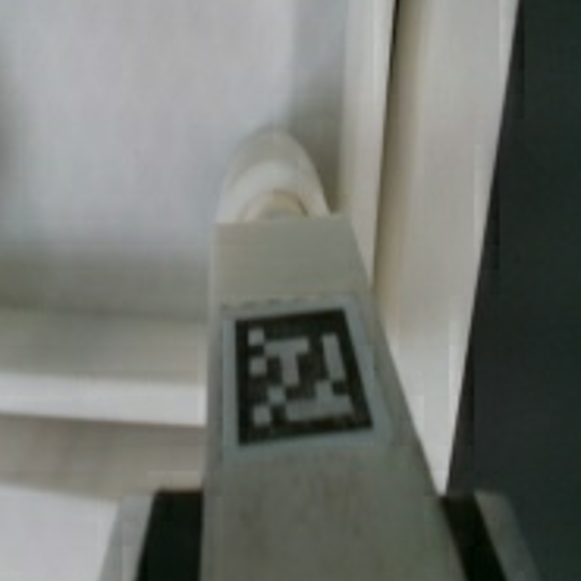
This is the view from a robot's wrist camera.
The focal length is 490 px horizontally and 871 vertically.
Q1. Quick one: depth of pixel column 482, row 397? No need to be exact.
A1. 167 mm

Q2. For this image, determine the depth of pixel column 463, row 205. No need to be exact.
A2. 126 mm

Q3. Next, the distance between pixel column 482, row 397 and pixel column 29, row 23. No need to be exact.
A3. 153 mm

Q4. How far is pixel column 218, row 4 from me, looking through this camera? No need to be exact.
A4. 138 mm

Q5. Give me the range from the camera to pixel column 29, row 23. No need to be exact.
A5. 136 mm

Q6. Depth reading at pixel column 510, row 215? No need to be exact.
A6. 156 mm

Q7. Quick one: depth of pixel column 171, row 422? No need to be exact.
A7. 135 mm

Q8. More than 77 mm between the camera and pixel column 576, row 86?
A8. yep

